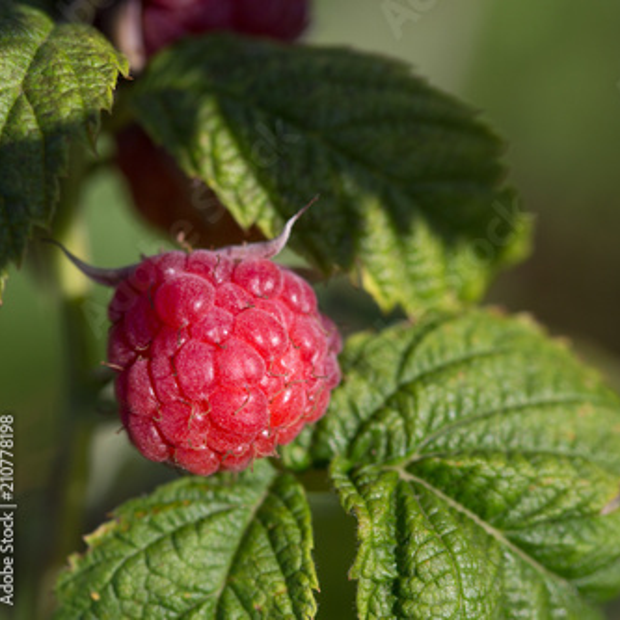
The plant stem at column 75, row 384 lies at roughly 144 mm from the camera.
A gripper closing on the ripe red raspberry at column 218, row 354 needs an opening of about 22 mm.
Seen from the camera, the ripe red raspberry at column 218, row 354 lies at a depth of 124 mm.
